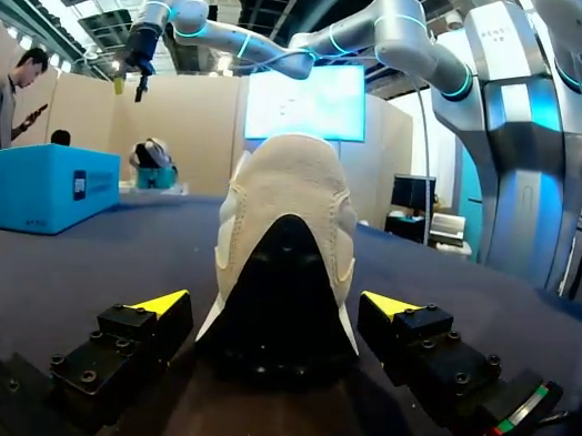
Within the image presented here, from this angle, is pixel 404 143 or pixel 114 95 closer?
pixel 114 95

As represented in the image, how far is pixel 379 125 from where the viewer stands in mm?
2339

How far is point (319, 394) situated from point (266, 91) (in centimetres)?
214.7

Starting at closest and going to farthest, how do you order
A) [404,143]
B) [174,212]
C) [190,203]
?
[174,212], [190,203], [404,143]

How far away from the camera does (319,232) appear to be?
0.093 meters

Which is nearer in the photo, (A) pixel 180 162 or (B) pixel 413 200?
(A) pixel 180 162

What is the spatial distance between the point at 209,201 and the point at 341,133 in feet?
4.178

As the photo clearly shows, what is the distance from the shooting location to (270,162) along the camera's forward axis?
98 mm

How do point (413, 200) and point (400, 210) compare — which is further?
point (400, 210)

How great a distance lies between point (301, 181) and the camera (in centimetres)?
9.5

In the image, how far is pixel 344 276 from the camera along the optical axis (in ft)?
0.351

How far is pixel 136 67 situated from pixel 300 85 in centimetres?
159.4

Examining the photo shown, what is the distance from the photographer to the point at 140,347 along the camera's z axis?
5.4 cm

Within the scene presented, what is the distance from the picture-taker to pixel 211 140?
7.067 feet

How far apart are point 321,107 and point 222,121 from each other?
1.021 meters

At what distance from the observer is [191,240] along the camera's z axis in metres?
0.328

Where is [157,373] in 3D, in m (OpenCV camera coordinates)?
(-0.046, 0.056, 0.059)

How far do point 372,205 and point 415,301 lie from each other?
2442 mm

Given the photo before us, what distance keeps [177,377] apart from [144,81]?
0.656 meters

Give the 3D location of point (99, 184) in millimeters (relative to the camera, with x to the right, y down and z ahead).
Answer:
(-430, -70, 396)

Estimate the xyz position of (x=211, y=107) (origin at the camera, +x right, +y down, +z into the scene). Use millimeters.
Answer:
(-790, -1115, 2080)

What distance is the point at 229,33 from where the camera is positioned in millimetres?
527

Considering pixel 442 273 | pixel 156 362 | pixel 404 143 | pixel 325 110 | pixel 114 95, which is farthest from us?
pixel 404 143
